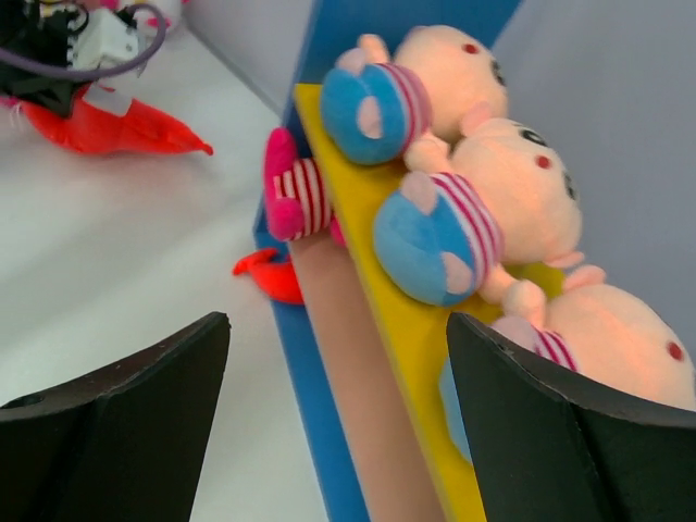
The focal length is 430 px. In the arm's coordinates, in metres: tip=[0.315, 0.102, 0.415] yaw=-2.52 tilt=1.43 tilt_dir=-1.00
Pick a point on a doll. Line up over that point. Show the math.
Doll: pixel (480, 209)
Where the gripper would land: (215, 460)
Gap right in the picture ≈ 0.121 m
Gap up in the picture ≈ 0.124 m
Picture right, in the arm's axes = (cos(yaw), sin(yaw)) = (cos(-2.52), sin(-2.52)) = (-0.813, -0.582)
Picture up, in the arm's axes = (-sin(yaw), cos(yaw)) = (0.582, -0.813)
Move = gap right × picture right + gap up × picture up = 0.121 × (-0.813, -0.582) + 0.124 × (0.582, -0.813) = (-0.026, -0.171) m
New position = tip + move = (0.315, 0.102) + (-0.026, -0.171) = (0.289, -0.069) m
Length of the move = √((-0.026)² + (-0.171)²) = 0.173 m
Lined up already (within 0.02 m)? 0.173 ≥ 0.02, so no
